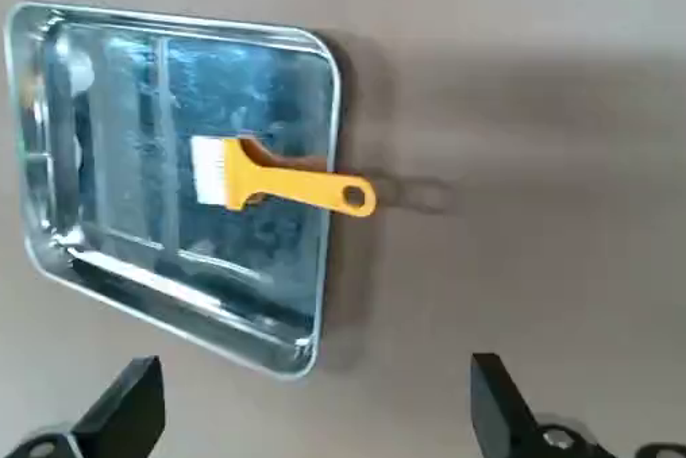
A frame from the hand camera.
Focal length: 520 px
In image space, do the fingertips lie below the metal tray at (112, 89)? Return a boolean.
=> True.
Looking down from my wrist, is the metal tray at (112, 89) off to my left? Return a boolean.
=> True
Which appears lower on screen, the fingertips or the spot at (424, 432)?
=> The spot at (424, 432).
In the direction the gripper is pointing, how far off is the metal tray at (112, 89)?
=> 21.7 centimeters.
